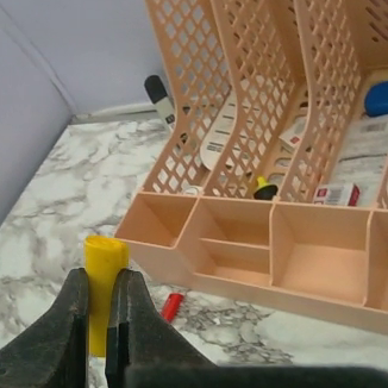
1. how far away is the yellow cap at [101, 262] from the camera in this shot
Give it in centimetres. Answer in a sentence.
That's 13.6 centimeters.
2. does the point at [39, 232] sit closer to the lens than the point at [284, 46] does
No
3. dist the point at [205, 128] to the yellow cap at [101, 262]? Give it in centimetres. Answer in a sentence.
It comes to 48.8 centimeters.
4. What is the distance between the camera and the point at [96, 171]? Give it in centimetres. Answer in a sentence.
I'd estimate 74.3 centimeters.
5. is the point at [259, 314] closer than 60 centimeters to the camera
Yes
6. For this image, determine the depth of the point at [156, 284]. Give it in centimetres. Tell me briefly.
About 53.8 centimeters from the camera.
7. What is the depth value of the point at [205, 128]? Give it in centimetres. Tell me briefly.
Roughly 61.2 centimeters.
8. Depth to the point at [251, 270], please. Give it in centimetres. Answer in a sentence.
The camera is 47.9 centimeters from the point at [251, 270].
